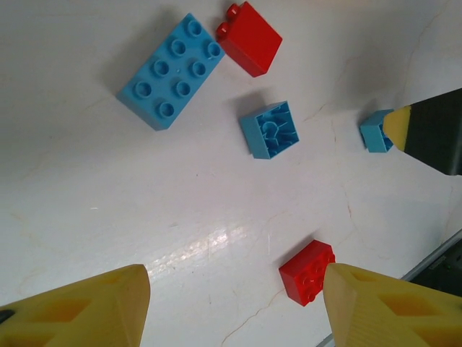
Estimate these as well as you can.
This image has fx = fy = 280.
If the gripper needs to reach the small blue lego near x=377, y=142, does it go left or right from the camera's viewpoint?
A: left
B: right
B

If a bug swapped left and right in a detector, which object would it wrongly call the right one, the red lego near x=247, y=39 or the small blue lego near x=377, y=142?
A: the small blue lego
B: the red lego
B

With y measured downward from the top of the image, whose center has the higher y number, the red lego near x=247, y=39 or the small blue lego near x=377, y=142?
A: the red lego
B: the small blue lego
B

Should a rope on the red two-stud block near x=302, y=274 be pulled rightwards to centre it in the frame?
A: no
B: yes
A

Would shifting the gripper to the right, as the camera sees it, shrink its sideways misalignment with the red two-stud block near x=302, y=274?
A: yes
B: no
A

